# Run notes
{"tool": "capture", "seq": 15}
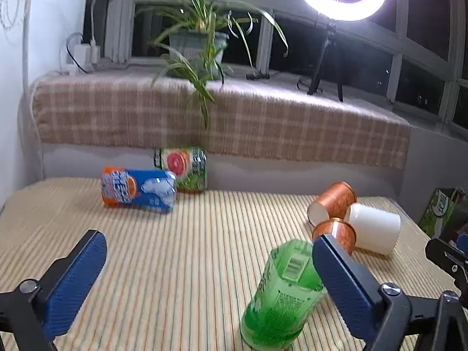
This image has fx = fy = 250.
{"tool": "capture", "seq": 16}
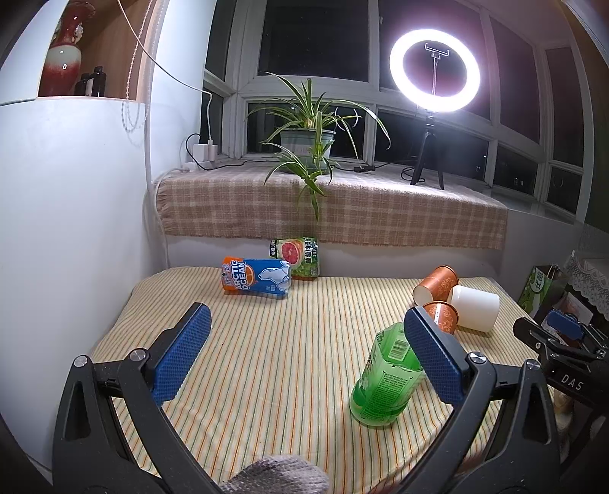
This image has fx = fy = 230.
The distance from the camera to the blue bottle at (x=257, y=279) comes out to 40 cm.
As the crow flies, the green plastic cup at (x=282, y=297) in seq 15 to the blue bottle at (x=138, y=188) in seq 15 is 28 cm.
